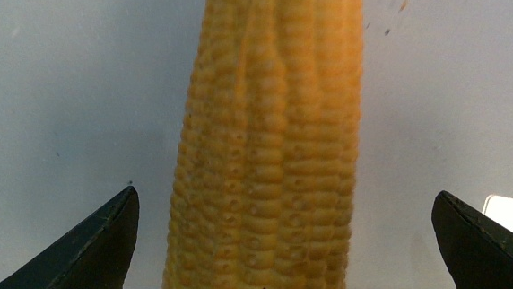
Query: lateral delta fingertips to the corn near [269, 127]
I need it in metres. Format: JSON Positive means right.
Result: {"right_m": -0.005}
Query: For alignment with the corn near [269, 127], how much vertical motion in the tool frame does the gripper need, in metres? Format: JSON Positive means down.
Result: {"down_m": -0.030}
